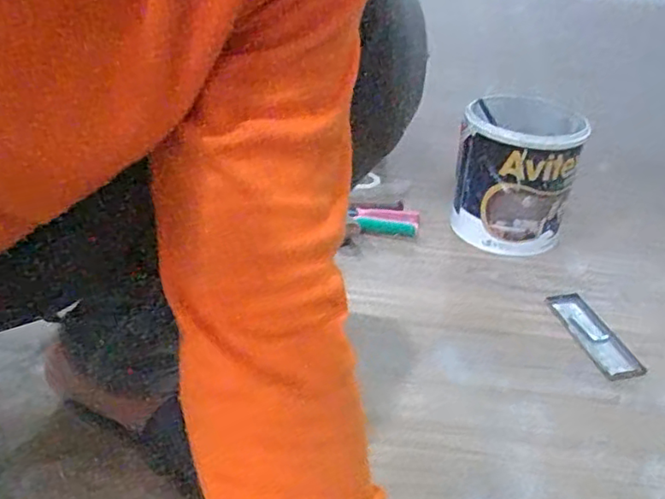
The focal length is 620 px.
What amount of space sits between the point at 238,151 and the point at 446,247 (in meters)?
0.678

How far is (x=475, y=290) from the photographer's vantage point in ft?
2.795

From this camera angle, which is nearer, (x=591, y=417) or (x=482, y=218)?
(x=591, y=417)

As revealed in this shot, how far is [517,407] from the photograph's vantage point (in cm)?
66.7

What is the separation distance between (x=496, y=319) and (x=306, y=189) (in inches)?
21.46

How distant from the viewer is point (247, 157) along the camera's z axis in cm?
29.8

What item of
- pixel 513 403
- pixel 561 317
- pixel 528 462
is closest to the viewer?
pixel 528 462

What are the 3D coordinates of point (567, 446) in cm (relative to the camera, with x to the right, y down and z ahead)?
(24.5, 20.5, 61.1)

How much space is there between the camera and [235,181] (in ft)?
0.988

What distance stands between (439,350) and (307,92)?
50.9 cm

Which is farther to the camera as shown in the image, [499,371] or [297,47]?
[499,371]

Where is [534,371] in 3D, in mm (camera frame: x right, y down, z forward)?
(243, 147, 716)

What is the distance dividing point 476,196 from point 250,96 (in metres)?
0.652

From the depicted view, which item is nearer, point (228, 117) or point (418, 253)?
point (228, 117)

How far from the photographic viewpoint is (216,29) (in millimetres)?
263

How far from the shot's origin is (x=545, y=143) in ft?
2.650

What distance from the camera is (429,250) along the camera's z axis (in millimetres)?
920

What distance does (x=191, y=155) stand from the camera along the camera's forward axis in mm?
296

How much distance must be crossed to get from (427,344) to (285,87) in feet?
1.697

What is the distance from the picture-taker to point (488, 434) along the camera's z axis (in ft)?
2.081

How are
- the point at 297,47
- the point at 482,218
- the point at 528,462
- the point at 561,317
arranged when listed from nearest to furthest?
the point at 297,47
the point at 528,462
the point at 561,317
the point at 482,218

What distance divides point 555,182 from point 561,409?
34.9 cm

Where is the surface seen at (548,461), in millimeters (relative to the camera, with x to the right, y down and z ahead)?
(220, 217, 598)
